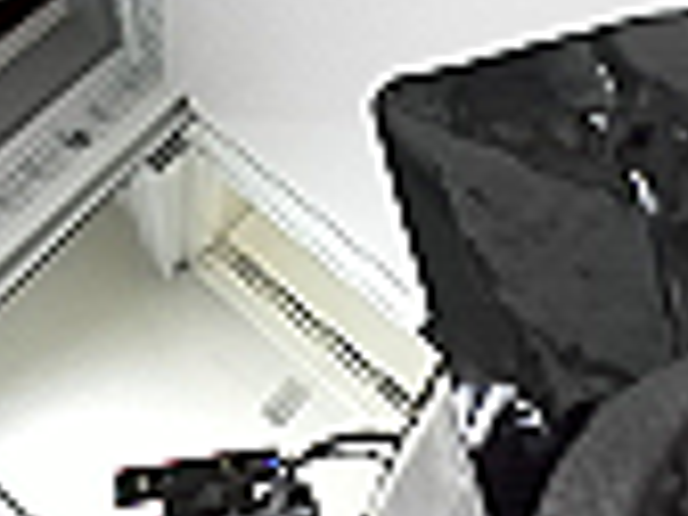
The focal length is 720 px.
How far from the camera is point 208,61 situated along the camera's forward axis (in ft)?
4.624

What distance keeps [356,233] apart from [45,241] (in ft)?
2.086

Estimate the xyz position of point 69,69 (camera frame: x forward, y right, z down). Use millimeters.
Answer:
(1516, -569, -394)

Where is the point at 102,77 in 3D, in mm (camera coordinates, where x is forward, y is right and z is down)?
(1525, -504, -380)

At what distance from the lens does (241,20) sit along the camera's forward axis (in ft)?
4.014

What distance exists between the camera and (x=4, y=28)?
61.28 inches

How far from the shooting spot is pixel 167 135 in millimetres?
1583

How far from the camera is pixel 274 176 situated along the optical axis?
1632 millimetres

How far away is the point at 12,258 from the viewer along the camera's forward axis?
1.413 metres

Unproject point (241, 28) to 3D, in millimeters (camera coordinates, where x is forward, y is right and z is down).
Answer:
(1248, -176, -400)

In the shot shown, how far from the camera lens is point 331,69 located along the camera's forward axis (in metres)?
1.165

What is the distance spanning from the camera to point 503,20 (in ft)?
2.787

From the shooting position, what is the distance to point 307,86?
1251 millimetres
